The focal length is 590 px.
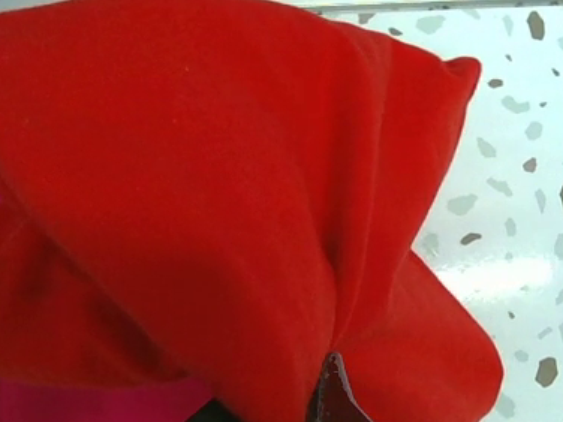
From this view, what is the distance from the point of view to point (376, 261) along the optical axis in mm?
171

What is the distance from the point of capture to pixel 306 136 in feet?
0.499

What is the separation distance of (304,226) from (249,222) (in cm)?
1.8

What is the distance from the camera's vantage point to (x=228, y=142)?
0.129 m

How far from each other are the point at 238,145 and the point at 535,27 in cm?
33.1

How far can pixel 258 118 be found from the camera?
0.138 meters

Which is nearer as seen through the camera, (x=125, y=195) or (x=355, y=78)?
(x=125, y=195)

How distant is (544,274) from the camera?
1.164 ft

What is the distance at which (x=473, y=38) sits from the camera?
0.381m

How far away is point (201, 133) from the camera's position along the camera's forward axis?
12.6 centimetres

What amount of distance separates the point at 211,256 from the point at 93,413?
16.3cm

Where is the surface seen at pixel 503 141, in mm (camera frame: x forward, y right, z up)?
(369, 143, 45)

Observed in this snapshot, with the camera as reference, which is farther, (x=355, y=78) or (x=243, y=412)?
(x=355, y=78)

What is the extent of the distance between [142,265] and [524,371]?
300 mm

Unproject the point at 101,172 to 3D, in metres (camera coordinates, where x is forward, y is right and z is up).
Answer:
(0.114, -0.034, 0.007)

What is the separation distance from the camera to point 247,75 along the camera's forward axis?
0.454ft

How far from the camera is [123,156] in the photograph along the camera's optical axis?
0.382 ft

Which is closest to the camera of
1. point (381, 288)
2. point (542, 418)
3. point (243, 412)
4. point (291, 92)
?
point (243, 412)

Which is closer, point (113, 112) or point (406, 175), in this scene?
point (113, 112)

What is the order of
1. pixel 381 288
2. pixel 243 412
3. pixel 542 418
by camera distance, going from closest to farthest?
pixel 243 412, pixel 381 288, pixel 542 418

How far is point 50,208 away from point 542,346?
1.065 ft

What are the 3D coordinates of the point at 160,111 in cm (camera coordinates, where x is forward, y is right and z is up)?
(12.2, -2.4, 2.0)

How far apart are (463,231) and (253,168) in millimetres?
253
